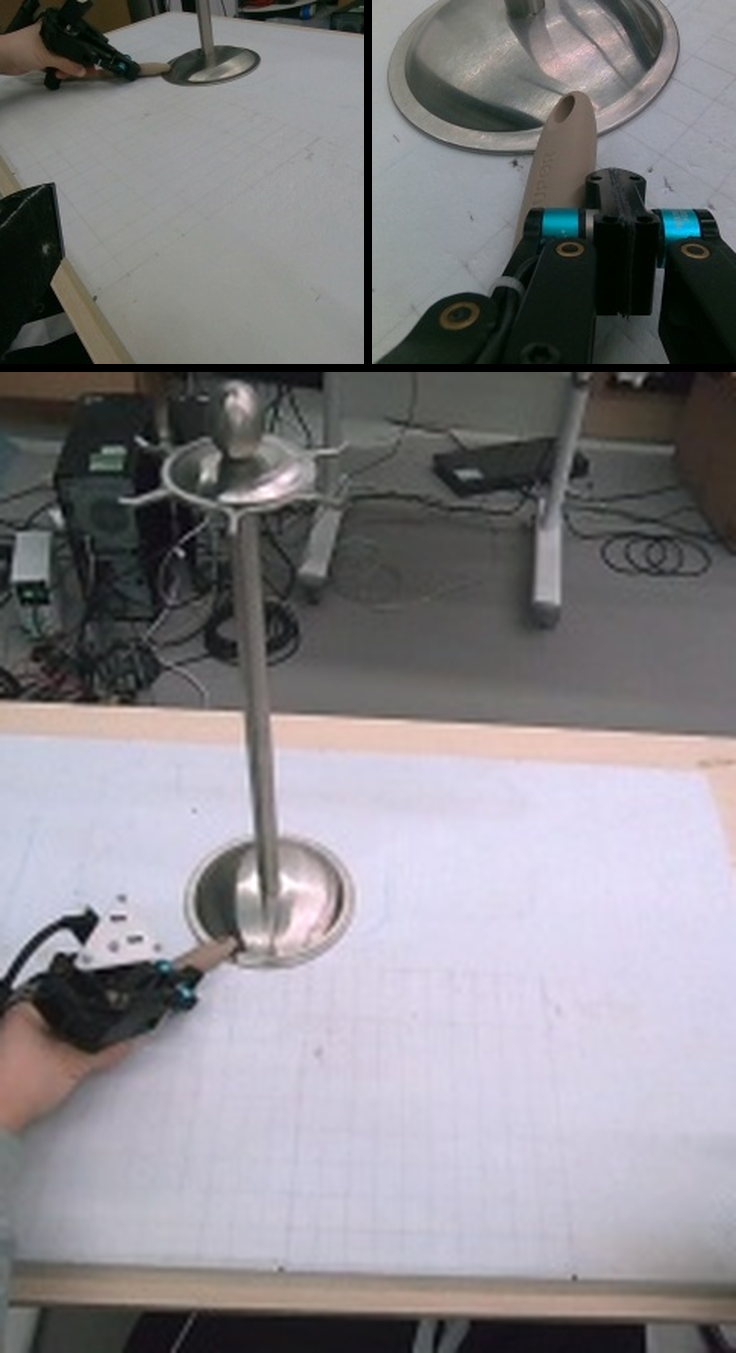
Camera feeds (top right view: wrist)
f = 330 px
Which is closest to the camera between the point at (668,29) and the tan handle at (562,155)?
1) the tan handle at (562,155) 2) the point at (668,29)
1) the tan handle at (562,155)
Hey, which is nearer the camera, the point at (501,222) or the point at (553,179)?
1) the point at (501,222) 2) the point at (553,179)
2) the point at (553,179)
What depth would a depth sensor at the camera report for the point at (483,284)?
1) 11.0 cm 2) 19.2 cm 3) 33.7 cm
1) 11.0 cm
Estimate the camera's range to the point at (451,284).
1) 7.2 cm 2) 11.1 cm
2) 11.1 cm
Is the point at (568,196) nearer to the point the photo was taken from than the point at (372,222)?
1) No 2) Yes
2) Yes
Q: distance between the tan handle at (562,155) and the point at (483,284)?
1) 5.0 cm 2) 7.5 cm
1) 5.0 cm
